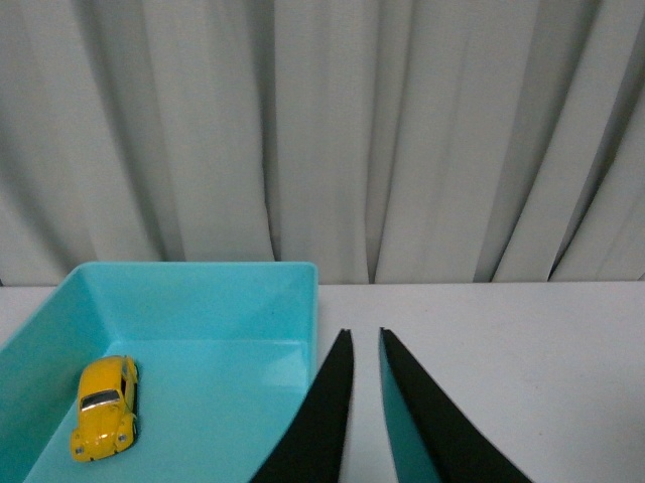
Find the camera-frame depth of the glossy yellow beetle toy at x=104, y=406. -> About 334 mm.
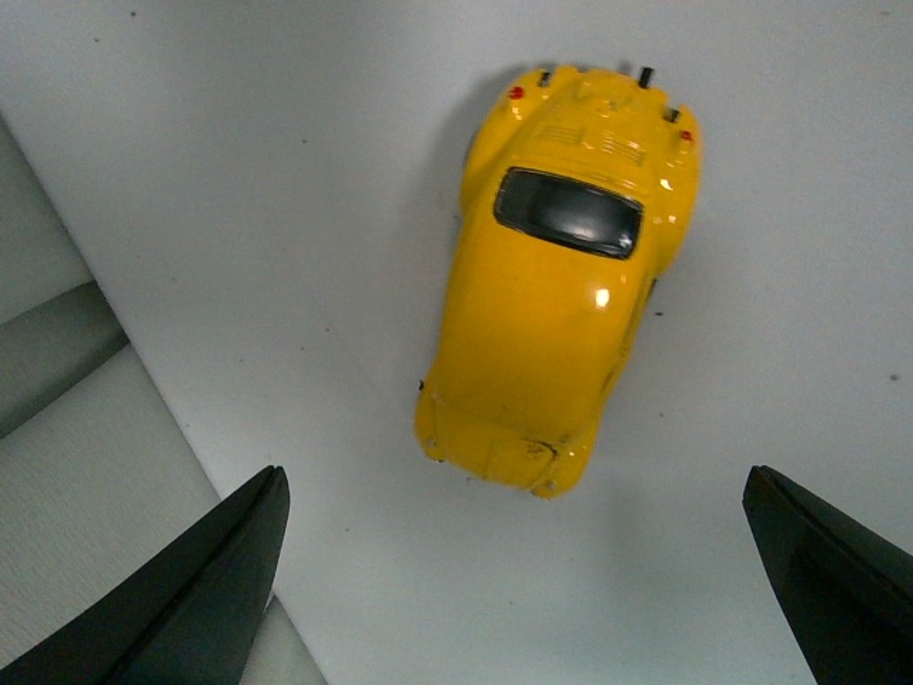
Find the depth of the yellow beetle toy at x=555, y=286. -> About 103 mm.
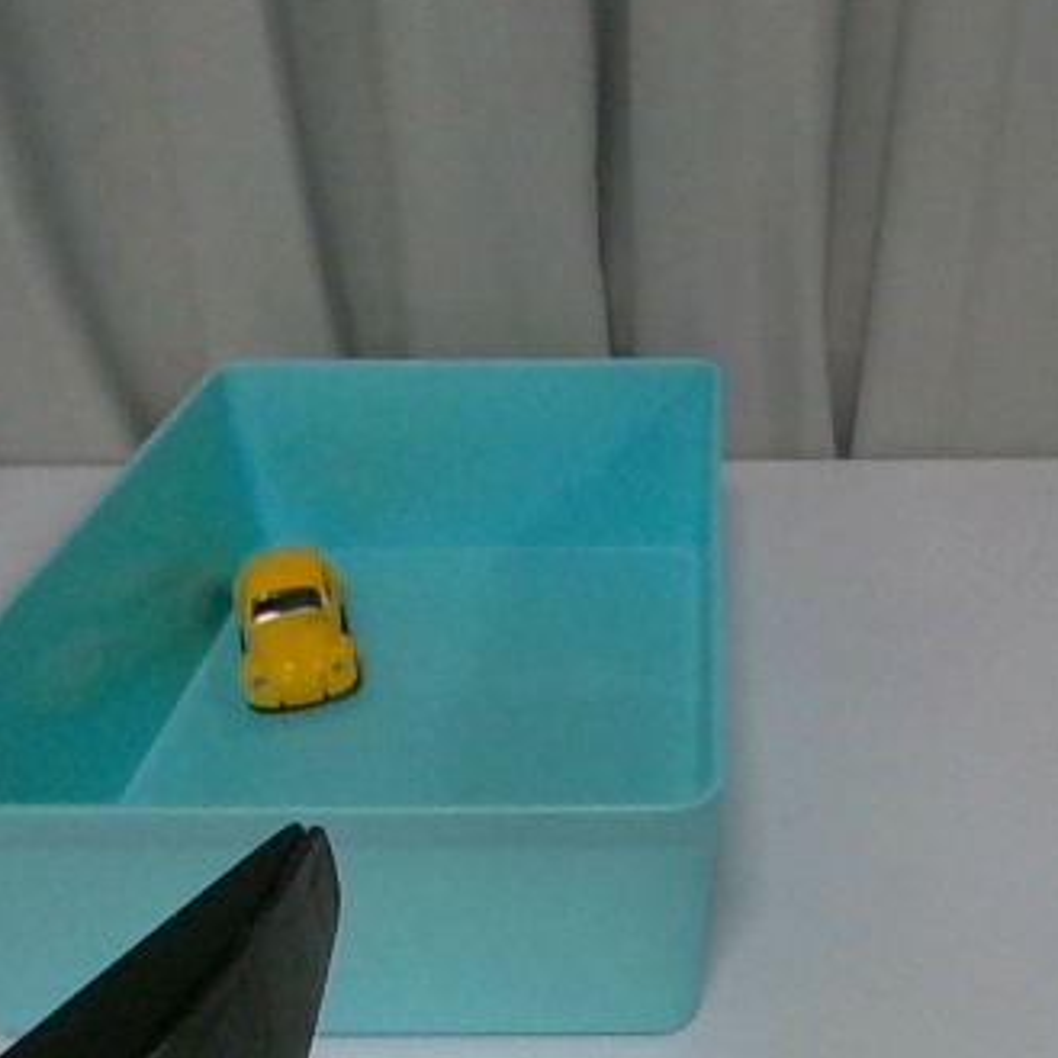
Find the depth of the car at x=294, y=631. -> About 517 mm.
